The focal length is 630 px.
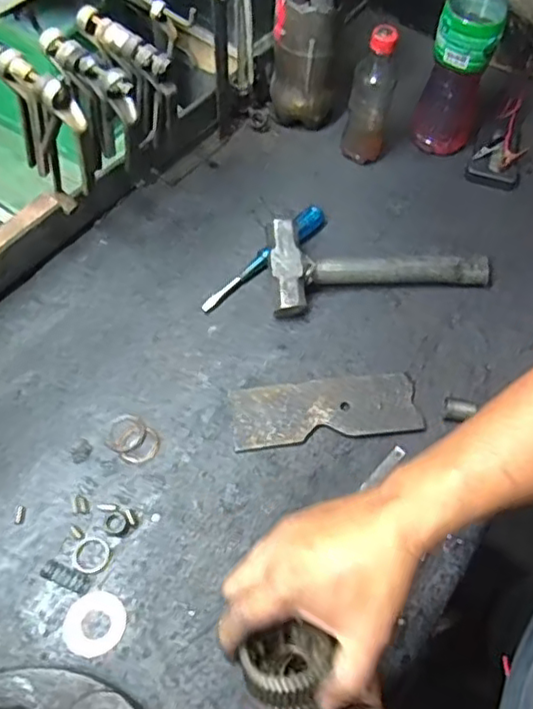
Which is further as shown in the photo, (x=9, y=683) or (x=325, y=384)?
(x=325, y=384)

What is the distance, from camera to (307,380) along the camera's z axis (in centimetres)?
70.0

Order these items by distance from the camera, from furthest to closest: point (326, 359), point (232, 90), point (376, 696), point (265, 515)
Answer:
1. point (232, 90)
2. point (326, 359)
3. point (265, 515)
4. point (376, 696)

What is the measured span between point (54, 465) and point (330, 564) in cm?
35.7

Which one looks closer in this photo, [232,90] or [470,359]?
[470,359]

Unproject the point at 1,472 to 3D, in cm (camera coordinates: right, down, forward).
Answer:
(-26.4, 11.8, 65.8)

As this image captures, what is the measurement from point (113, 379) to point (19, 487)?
0.143 metres

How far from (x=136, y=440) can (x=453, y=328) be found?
1.279ft

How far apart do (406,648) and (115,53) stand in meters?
0.597

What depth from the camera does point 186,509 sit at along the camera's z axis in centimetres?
63.8

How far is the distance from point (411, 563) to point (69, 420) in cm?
41.1

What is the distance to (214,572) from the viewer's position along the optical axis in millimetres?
612

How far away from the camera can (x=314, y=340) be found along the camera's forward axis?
729 millimetres

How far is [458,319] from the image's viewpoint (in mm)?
753

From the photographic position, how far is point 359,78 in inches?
30.24

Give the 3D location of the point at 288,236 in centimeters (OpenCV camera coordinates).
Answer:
(2.7, -13.9, 72.9)

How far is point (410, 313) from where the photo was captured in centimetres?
75.4

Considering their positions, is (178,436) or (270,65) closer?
(178,436)

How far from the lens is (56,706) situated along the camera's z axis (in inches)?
20.63

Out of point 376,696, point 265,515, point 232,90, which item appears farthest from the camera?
point 232,90

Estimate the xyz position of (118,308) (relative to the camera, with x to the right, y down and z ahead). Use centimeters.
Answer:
(-17.2, -5.6, 75.4)

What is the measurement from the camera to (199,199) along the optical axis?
82.7cm

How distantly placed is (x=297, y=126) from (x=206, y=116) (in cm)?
13.4
